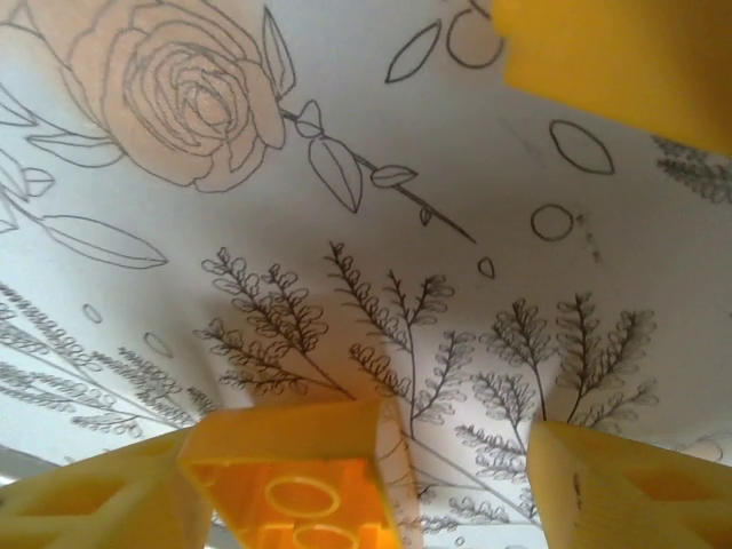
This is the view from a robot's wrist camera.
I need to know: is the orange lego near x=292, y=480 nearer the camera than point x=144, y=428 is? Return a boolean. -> true
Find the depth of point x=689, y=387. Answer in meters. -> 0.082 meters from the camera.
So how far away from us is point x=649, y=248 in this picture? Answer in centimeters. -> Its depth is about 6.6 centimeters.
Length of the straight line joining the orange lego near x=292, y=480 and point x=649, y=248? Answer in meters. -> My estimate is 0.070 meters.
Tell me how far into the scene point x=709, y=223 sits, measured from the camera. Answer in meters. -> Approximately 0.063 meters.
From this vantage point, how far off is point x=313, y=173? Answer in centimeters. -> It's 6.4 centimeters away.
